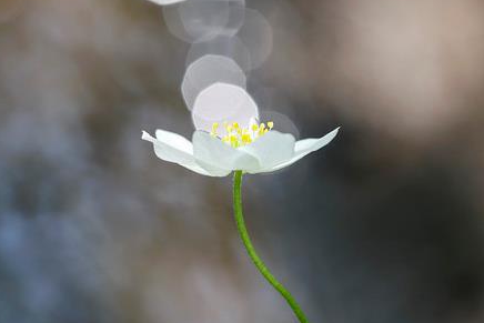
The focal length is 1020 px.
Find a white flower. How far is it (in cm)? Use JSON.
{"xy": [235, 150], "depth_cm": 17.4}
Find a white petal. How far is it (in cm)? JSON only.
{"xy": [305, 149], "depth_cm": 18.0}
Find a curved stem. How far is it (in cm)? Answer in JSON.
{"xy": [256, 258], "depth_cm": 16.4}
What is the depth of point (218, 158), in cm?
17.5
